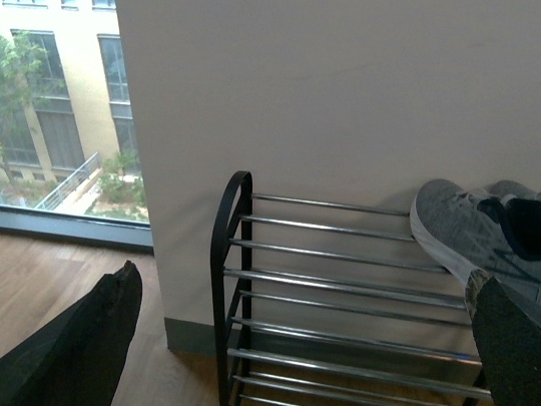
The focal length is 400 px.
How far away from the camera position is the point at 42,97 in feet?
3.532

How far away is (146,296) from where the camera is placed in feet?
3.629

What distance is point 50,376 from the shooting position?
0.214 feet

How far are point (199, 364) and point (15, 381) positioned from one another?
943 mm

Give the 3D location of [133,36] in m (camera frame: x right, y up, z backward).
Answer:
(-0.171, 0.208, -0.491)

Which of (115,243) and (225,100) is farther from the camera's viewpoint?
(115,243)

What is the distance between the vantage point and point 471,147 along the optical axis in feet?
1.686

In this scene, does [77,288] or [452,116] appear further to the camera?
[77,288]

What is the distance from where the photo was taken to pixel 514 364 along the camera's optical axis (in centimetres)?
8.2

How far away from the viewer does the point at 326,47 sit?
463 mm

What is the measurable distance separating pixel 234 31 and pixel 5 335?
1019 mm

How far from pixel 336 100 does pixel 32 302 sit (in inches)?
42.30

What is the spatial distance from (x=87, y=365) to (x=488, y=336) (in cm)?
8.5

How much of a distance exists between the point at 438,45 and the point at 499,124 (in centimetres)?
13.2

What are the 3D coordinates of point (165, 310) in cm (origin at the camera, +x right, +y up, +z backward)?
(-20.7, -21.2, -79.1)

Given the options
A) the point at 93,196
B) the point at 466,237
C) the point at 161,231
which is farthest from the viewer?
the point at 93,196

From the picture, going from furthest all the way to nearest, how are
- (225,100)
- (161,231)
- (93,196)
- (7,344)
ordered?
(93,196)
(7,344)
(161,231)
(225,100)

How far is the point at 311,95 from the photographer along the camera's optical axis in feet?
1.633

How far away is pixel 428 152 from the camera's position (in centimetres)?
52.3

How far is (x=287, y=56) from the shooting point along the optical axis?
47.5 centimetres

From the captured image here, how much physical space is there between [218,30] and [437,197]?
1.074ft

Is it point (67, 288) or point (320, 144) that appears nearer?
point (320, 144)

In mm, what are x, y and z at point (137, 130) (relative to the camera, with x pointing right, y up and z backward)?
(-190, 103, -567)
